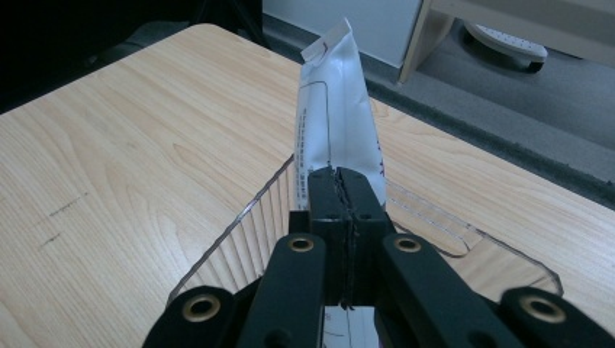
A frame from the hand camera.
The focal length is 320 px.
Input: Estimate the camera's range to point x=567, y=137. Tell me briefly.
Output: That's 1.234 m.
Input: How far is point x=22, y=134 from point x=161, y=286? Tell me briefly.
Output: Estimated: 0.218 m.
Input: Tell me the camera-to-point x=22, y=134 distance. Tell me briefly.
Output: 0.293 m.
